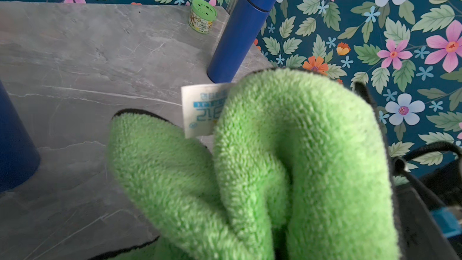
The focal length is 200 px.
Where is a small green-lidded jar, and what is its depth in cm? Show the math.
Position in the image: (204, 12)
Edges: (194, 29), (208, 2)
Span in the image = √((208 - 194)² + (29 - 2)²) = 30 px
Physical span ≈ 7.8 cm
Distance from the camera = focal length × physical span / span in the image = 200 × 7.8 / 30 = 52.0 cm
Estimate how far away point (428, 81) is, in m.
0.482
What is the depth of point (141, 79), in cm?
38.0
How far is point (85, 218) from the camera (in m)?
0.244
